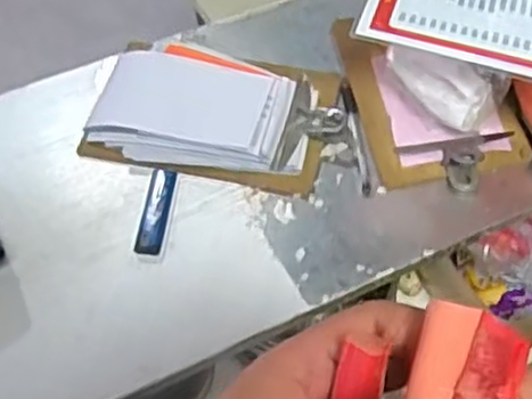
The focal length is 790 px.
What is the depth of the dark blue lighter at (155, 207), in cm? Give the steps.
Endpoints: (165, 169), (146, 257)
Physical size ≈ 7.7 cm
Apparent size = sqrt((165 - 146)^2 + (257 - 169)^2) = 90 px
Depth = focal length * physical size / apparent size = 790 * 7.7 / 90 = 67.6 cm
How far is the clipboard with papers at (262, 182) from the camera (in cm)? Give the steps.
Endpoints: (79, 141), (314, 187)
Physical size ≈ 22.2 cm
Apparent size = sqrt((314 - 79)^2 + (187 - 141)^2) = 239 px
Depth = focal length * physical size / apparent size = 790 * 22.2 / 239 = 73.4 cm
